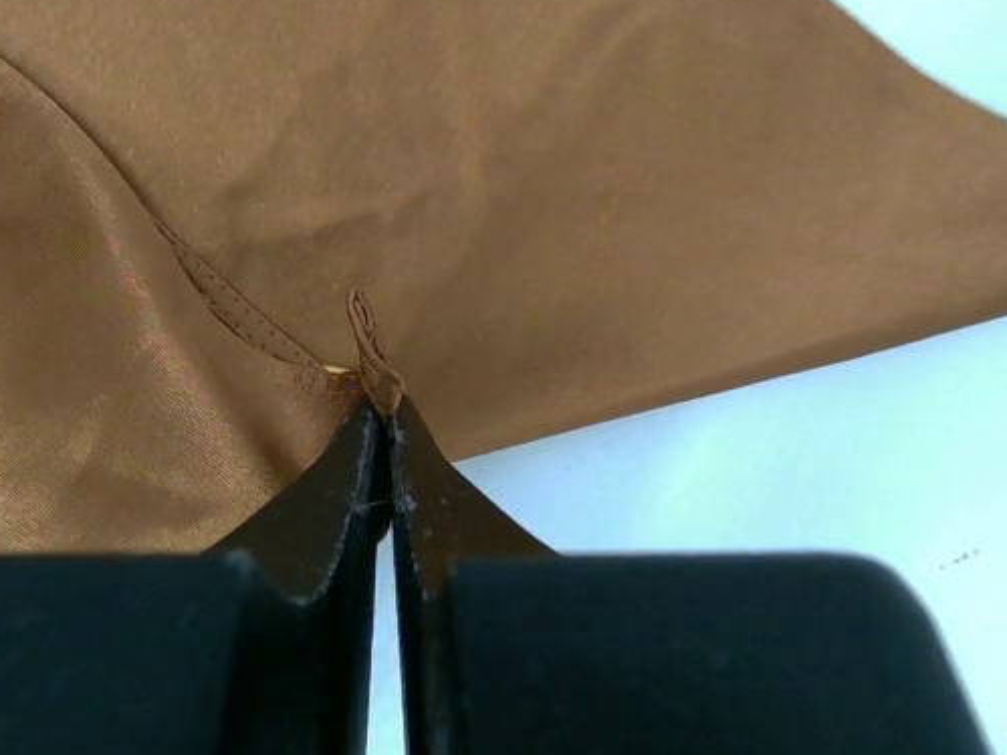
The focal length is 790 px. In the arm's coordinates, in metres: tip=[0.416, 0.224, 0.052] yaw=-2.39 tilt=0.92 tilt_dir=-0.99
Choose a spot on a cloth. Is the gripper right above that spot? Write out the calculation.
Cloth: at (122, 85)
Where the gripper would land: (379, 405)
Error right in the picture ≈ -0.051 m
Error up in the picture ≈ 0.070 m
Picture right, in the arm's axes = (cos(yaw), sin(yaw)) = (cos(-2.39), sin(-2.39)) = (-0.731, -0.683)
Picture up, in the arm's axes = (-sin(yaw), cos(yaw)) = (0.683, -0.731)
Move = error right × picture right + error up × picture up = -0.051 × (-0.731, -0.683) + 0.070 × (0.683, -0.731) = (0.085, -0.016) m
Goal = tip + move = (0.416, 0.224) + (0.085, -0.016) = (0.501, 0.208) m
Distance to move = √(0.085² + (-0.016)²) = 0.086 m
Lined up (within 0.02 m)? 0.086 ≥ 0.02, so no
